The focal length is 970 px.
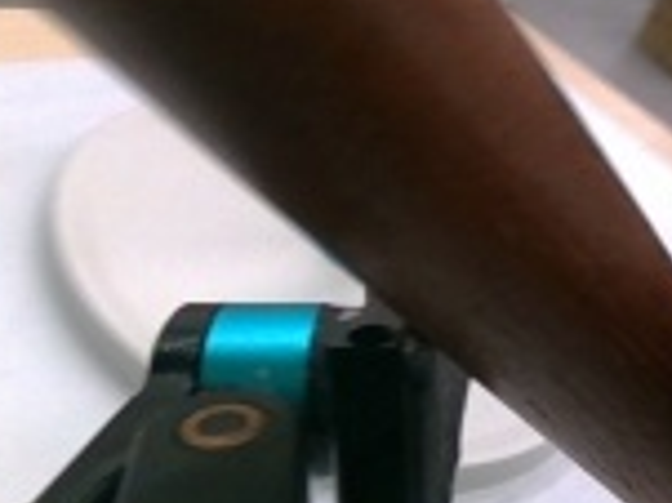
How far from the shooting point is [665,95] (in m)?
2.68

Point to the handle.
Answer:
(469, 135)

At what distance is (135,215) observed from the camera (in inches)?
13.61

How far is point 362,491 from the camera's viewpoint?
8.6cm

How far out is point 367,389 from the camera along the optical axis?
0.08 metres

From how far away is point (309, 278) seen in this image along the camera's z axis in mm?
349

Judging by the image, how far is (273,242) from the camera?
0.36 m

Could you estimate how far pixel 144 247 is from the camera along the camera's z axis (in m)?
0.33

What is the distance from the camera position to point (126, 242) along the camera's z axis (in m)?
0.33
